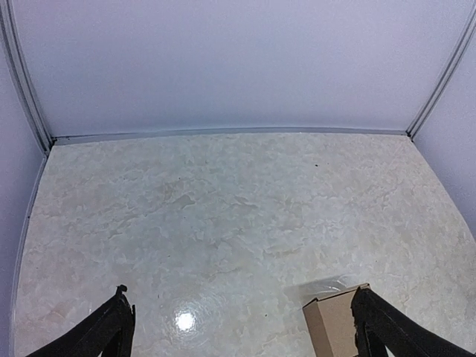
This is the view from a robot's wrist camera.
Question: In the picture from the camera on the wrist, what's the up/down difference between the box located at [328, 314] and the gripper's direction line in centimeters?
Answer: 23.8 cm down.

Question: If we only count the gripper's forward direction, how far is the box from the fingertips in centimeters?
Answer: 15.1 cm.

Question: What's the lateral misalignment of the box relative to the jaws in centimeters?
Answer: 13.1 cm right.

